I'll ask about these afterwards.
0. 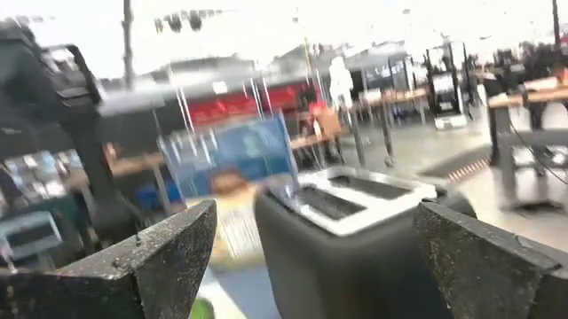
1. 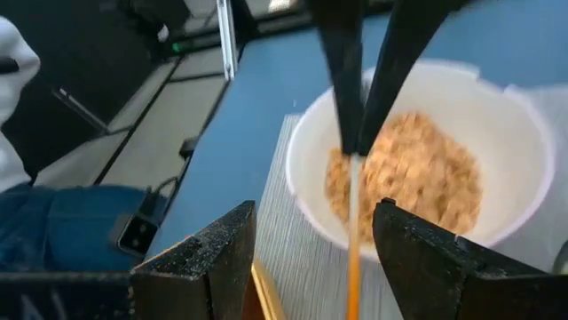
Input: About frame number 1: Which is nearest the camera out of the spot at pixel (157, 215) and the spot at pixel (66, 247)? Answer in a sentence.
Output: The spot at pixel (157, 215) is closest.
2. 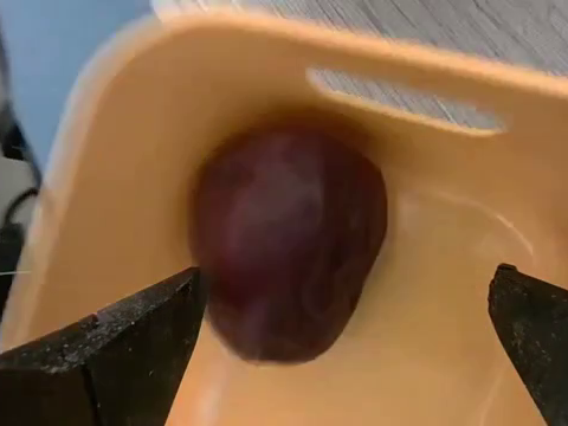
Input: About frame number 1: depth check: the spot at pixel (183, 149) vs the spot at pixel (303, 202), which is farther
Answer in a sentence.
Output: The spot at pixel (183, 149) is the farther one.
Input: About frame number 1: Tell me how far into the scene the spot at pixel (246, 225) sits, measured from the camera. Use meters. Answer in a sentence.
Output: I'd estimate 0.087 metres.
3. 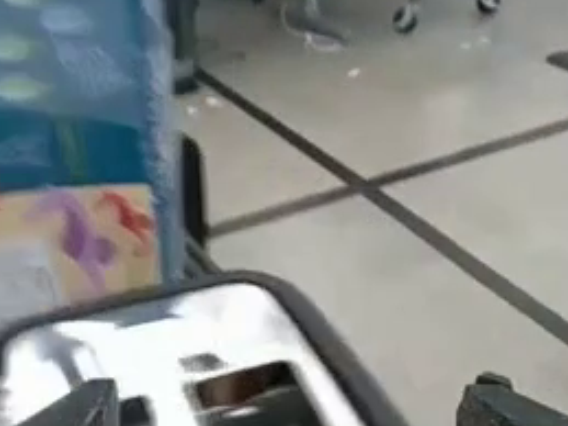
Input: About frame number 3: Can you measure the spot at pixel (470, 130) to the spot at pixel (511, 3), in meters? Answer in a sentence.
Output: I'd say 1.489 metres.
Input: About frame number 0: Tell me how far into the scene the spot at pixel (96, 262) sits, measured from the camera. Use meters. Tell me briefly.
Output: Roughly 0.060 metres from the viewpoint.
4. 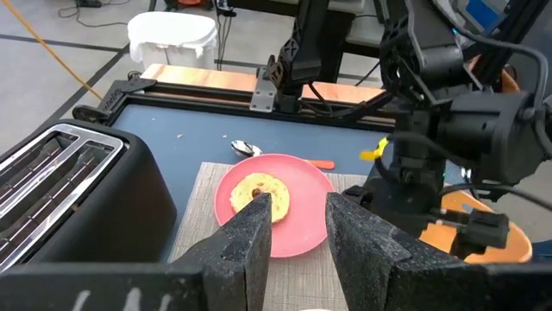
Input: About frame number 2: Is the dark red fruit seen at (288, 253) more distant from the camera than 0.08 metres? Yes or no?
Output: Yes.
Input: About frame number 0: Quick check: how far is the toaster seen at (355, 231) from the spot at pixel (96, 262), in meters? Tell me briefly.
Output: Best guess: 0.150 metres.
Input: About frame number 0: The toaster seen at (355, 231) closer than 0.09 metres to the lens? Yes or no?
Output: No.
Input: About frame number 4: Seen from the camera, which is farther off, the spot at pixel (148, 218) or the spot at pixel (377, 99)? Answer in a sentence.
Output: That's the spot at pixel (377, 99).
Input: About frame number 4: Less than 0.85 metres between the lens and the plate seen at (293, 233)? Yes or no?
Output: Yes.
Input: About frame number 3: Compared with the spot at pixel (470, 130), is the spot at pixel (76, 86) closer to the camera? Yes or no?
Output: Yes.
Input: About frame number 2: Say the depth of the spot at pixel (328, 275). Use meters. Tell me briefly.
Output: Estimated at 0.119 metres.
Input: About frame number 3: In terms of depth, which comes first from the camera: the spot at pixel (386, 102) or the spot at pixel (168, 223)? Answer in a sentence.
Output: The spot at pixel (168, 223) is closer to the camera.
